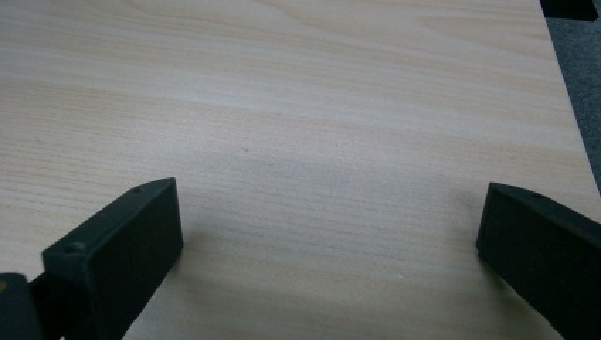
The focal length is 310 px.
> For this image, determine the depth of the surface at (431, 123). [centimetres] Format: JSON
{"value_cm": 16.1}
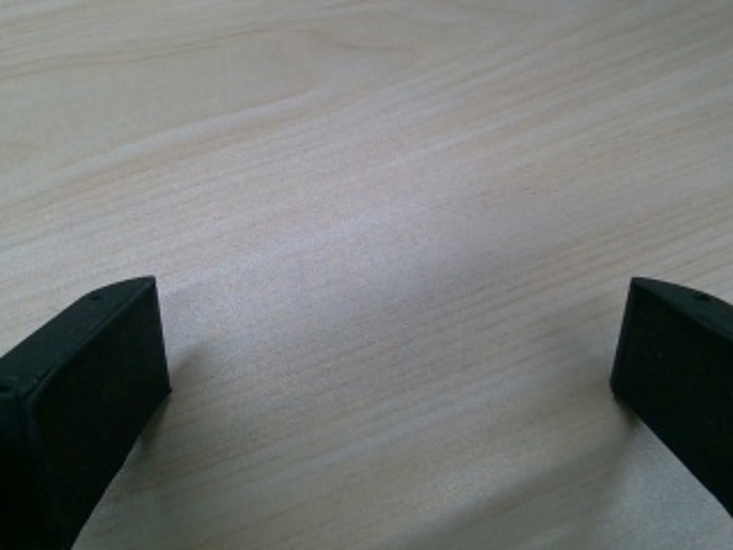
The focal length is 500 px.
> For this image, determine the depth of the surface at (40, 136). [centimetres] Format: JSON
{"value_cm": 14.6}
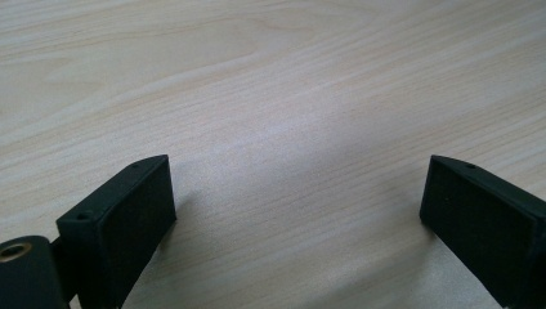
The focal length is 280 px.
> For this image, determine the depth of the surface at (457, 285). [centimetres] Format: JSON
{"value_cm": 9.8}
